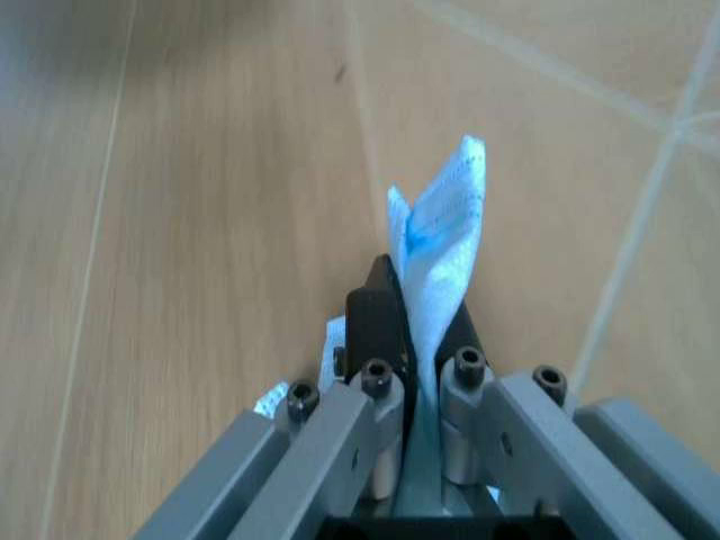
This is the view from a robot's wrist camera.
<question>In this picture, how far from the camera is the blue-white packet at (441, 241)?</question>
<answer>115 millimeters.</answer>
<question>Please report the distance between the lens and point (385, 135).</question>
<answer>178 millimeters.</answer>
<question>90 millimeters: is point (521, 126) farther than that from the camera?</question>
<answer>Yes.</answer>
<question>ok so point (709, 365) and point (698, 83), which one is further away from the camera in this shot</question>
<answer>Point (698, 83).</answer>
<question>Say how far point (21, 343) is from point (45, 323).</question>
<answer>11 millimeters.</answer>
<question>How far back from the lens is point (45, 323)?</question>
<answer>163 millimeters.</answer>
